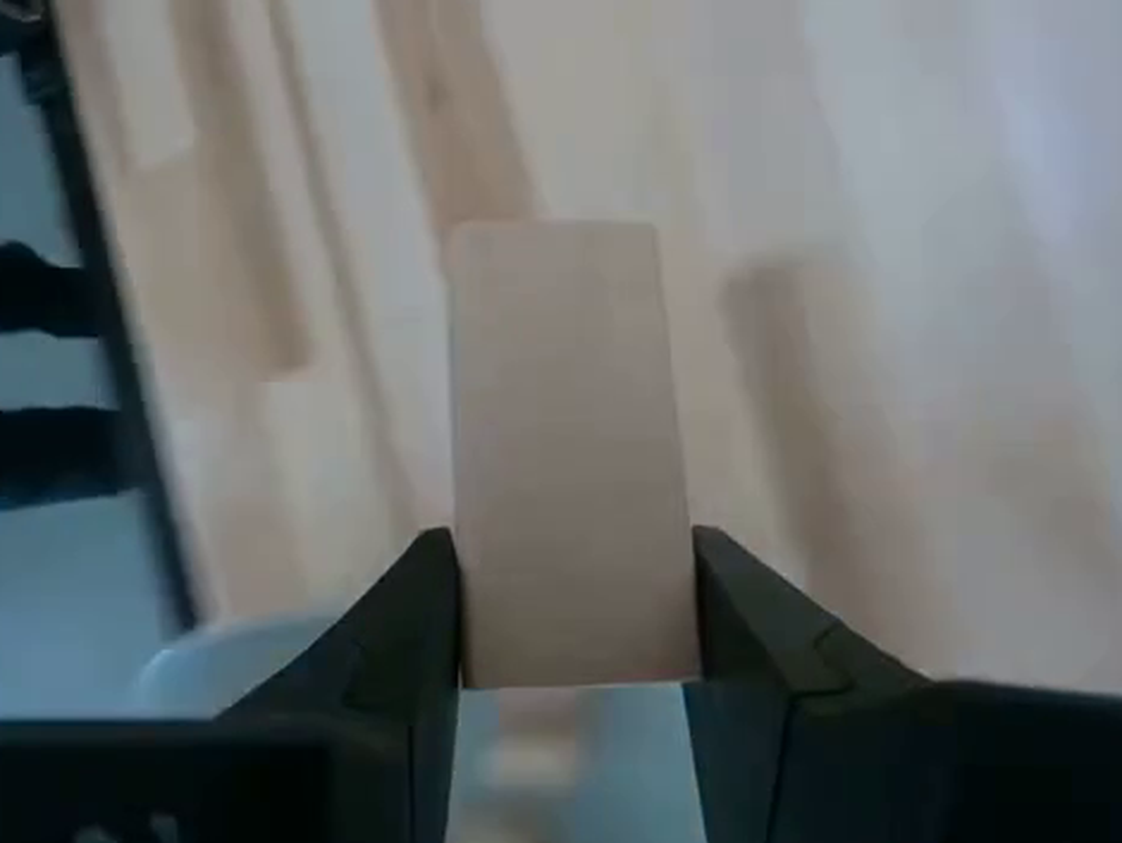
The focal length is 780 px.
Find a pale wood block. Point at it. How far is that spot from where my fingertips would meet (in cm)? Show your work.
Where the fingertips would meet: at (540, 565), depth ≈ 10.9 cm
Pale wood block: at (574, 548), depth ≈ 9.7 cm
Ahead = object depth - fingertip depth = 9.7 - 10.9 = -1.2 cm
Right of the fingertips ≈ 0.3 cm
Down from the fingertips ≈ -0.4 cm
Straight-line distance = √(ahead² + right² + down²) = √((-1.2)² + 0.3² + (-0.4)²) = 1.3 cm
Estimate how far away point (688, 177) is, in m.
0.251
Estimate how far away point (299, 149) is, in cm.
29.8
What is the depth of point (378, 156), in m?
0.287
